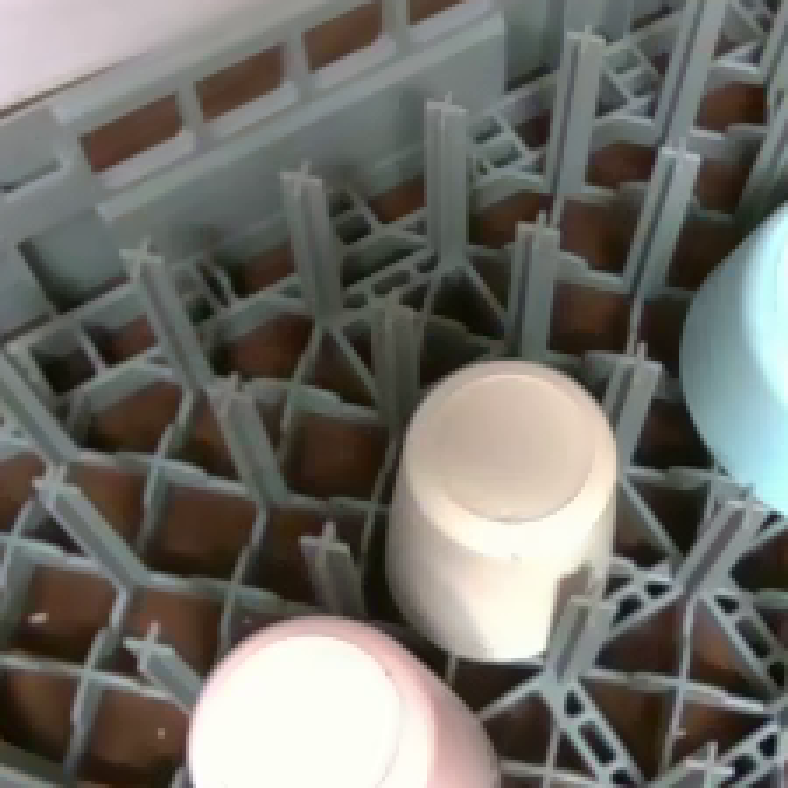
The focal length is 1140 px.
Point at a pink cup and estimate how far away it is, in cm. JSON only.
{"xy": [341, 751], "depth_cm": 25.2}
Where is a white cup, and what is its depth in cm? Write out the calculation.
Position in the image: (506, 499)
Edge pixels: (395, 497), (610, 524)
Size in the image = sqrt((610 - 395)**2 + (524 - 497)**2) = 217 px
Real size ~ 5.8 cm
Distance from the camera = focal length * real size / size in the image = 1140 * 5.8 / 217 = 30.5 cm
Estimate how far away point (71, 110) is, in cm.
34.1
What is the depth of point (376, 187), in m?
0.438
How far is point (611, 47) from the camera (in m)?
0.442
